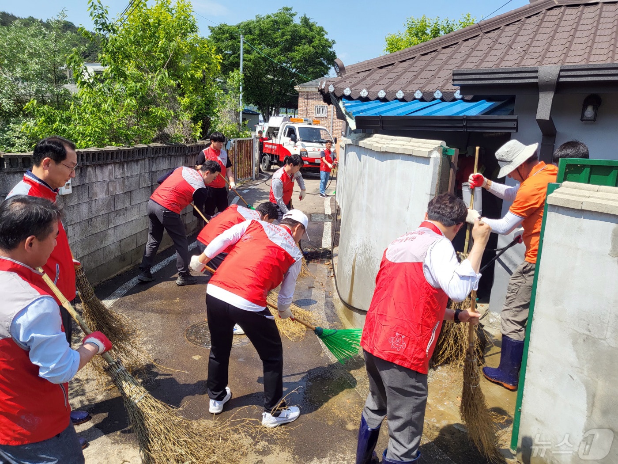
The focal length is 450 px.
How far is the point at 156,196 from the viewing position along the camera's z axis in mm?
6121

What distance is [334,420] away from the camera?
362 centimetres

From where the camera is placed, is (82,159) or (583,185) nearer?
(583,185)

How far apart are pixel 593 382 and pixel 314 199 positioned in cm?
1100

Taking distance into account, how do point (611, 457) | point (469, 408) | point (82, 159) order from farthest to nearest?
point (82, 159) > point (469, 408) > point (611, 457)

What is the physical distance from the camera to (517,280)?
409cm

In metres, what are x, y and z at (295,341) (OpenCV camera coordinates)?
(-0.15, 1.19, 4.91)

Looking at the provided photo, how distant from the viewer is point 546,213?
2879mm

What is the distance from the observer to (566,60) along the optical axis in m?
5.09

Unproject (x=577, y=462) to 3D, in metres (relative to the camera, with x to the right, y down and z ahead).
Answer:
(1.60, 1.37, 2.70)

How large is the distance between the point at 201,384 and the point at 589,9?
688 centimetres

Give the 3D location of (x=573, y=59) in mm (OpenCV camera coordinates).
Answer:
(2949, -1924, 5062)

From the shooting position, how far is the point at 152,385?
3971 millimetres

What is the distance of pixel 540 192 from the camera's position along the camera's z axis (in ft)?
12.3

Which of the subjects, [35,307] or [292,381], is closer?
[35,307]

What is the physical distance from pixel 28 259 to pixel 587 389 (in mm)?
3045

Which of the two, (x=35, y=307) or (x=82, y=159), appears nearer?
(x=35, y=307)

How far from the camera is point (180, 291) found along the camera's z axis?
609cm

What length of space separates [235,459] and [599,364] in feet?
7.76

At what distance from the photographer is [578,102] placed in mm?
4793

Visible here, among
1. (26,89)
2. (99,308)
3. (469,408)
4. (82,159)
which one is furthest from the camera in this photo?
(26,89)

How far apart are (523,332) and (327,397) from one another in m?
1.83

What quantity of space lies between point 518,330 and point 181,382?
3044 mm
